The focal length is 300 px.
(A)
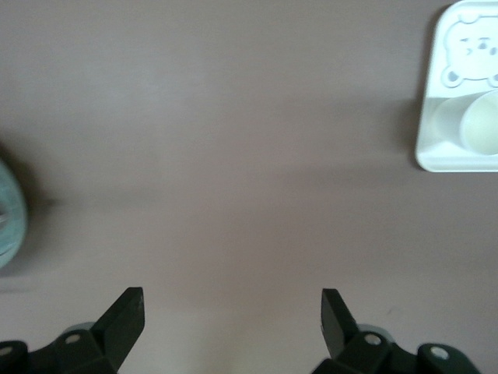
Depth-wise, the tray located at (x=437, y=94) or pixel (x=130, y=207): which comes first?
The tray located at (x=437, y=94).
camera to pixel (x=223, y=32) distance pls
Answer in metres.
About 0.398 meters.
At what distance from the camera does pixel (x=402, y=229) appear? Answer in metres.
About 0.478 meters.
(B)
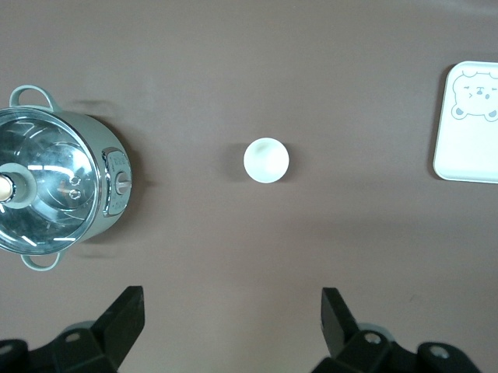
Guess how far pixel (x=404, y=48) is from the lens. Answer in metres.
About 0.561 meters.
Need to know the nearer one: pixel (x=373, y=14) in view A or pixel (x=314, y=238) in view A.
Pixel (x=373, y=14) in view A.
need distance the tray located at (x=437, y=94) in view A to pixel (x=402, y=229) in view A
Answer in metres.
About 0.204 meters.
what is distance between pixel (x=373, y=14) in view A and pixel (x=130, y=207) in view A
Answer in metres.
About 0.442 meters.
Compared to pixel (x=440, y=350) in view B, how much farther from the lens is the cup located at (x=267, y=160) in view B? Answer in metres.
About 0.437 meters.
